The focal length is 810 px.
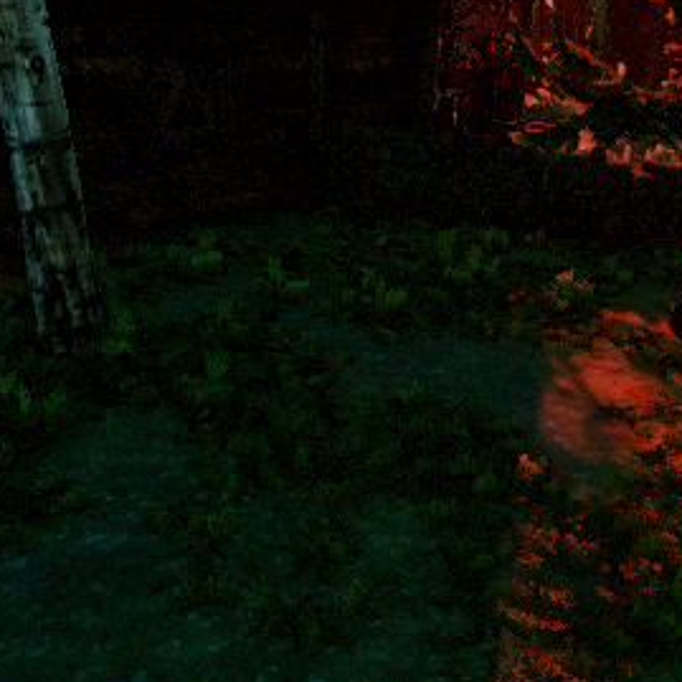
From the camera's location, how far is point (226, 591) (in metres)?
4.91

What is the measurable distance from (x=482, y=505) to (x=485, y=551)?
495mm

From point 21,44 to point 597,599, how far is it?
570 centimetres

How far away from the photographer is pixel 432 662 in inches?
180

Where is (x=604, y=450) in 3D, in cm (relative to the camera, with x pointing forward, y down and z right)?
(653, 92, 224)

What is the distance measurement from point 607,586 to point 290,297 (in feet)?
16.2

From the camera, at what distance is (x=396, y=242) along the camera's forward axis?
10.8m

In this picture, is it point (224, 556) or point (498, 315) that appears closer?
point (224, 556)

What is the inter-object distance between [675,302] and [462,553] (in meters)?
5.52

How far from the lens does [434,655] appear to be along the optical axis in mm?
4623

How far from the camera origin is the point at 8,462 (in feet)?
20.1

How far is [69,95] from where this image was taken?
32.6ft

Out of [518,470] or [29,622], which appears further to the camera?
[518,470]

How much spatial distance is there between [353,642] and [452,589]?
808 mm

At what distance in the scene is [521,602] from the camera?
4.97m

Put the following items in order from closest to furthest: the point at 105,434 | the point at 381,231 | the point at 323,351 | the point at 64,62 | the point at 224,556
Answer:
the point at 224,556 < the point at 105,434 < the point at 323,351 < the point at 64,62 < the point at 381,231

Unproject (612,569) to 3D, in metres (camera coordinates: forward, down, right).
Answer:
(5.23, 1.55, 1.85)

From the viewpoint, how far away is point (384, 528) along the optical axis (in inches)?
217

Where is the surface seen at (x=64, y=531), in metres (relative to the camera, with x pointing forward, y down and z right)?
(5.54, 1.23, -1.71)

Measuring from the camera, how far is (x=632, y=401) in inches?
285

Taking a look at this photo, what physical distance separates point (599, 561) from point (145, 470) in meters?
3.29

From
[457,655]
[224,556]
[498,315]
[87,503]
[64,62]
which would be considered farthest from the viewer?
[64,62]

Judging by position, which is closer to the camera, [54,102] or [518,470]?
[518,470]
